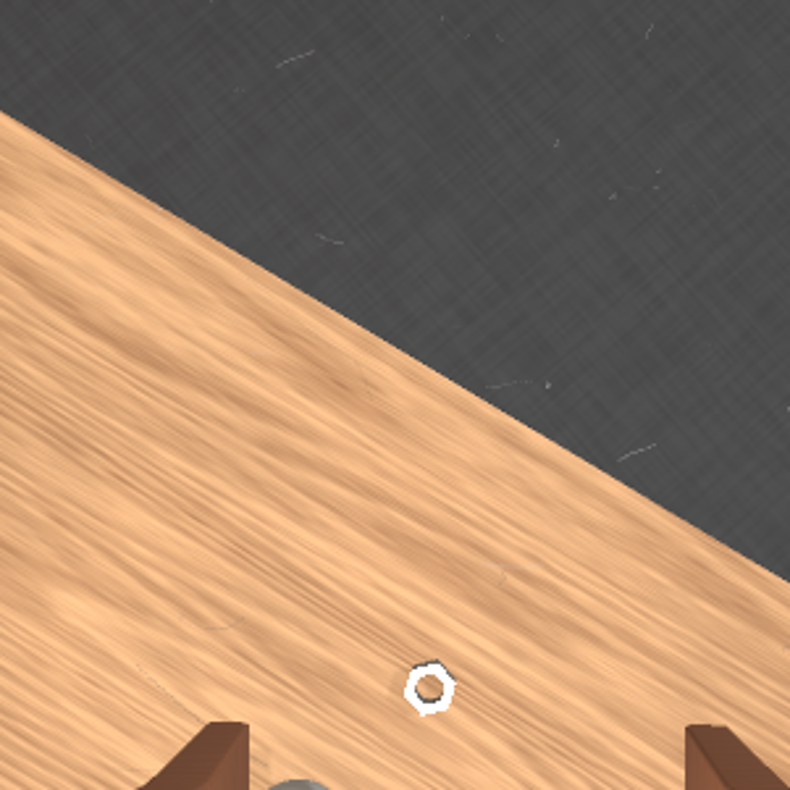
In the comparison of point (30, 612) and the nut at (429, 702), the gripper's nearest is the nut at (429, 702).
